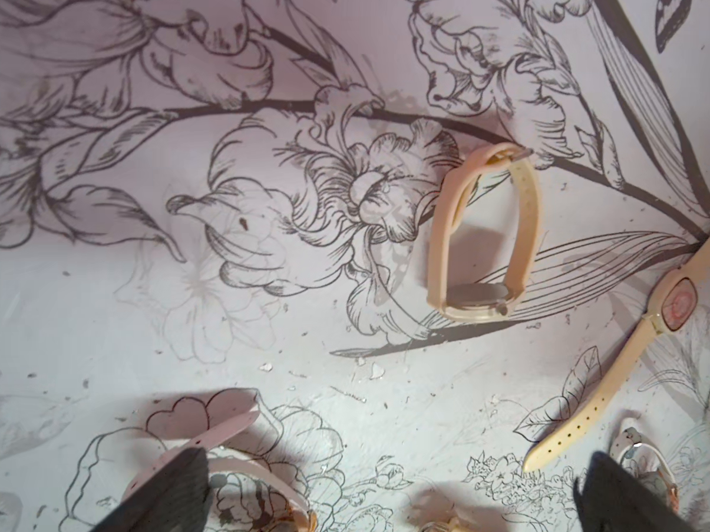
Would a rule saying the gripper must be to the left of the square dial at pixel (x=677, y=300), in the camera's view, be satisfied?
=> Yes.
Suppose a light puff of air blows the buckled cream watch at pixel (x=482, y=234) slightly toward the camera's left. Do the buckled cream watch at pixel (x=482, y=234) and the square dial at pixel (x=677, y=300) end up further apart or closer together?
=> Further apart.
